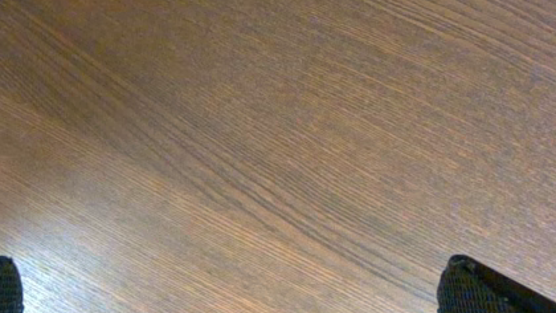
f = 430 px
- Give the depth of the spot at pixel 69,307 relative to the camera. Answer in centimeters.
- ~33 cm.
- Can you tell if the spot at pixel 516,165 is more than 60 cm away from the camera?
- No.
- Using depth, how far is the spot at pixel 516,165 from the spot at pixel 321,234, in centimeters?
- ~14 cm.
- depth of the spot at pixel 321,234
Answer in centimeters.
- ~31 cm.
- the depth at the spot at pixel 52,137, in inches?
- ~12 in.
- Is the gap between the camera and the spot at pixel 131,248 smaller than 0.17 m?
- No.
